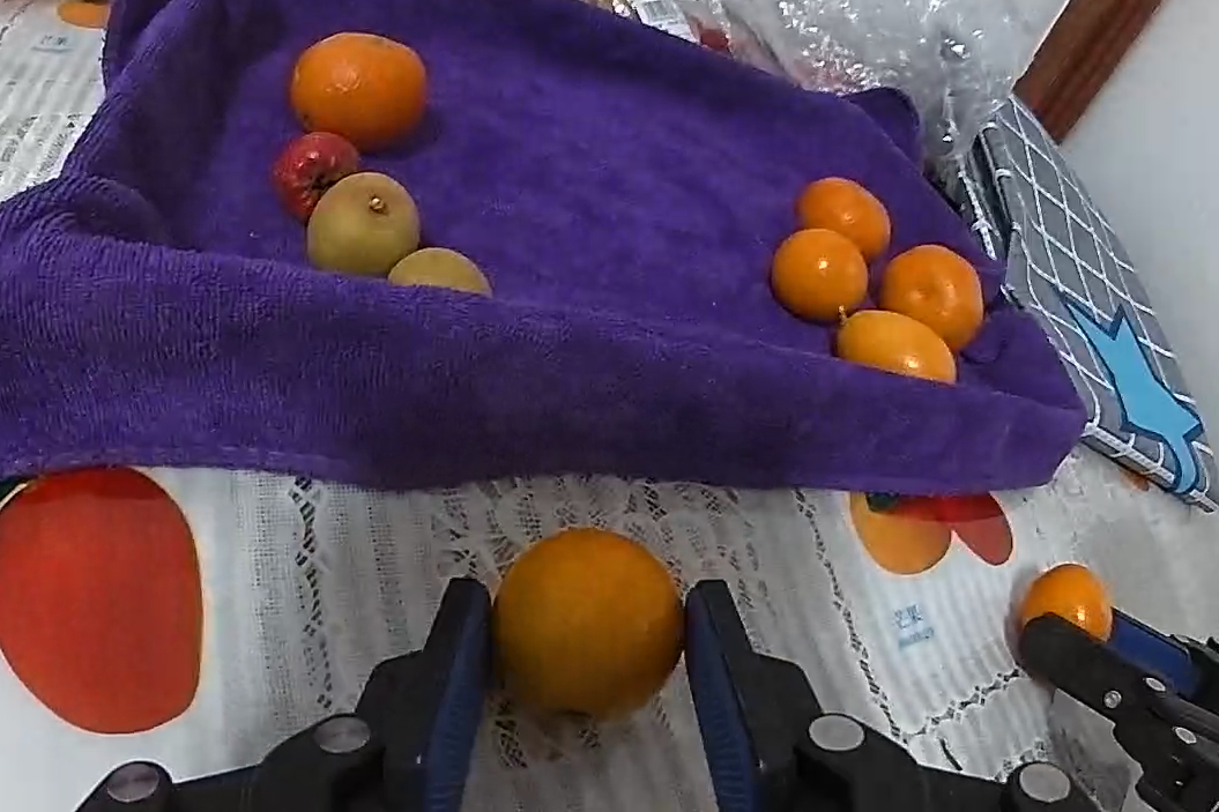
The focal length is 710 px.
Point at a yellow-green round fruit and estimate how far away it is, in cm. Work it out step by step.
Pixel: (433, 266)
Opposite edges: (398, 263), (483, 274)
Span in pixels = sqrt((483 - 398)^2 + (274 - 263)^2) = 86 px
True span: about 1.9 cm
Distance = focal length * true span / span in pixels = 710 * 1.9 / 86 = 15.7 cm
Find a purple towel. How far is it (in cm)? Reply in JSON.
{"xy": [138, 308], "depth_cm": 10.0}
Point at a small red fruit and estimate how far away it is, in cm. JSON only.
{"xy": [311, 162], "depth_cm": 15.6}
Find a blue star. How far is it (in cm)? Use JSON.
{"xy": [1152, 407], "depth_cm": 33.3}
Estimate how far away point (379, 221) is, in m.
0.147
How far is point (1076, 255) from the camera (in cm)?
39.6
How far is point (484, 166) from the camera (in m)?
0.215
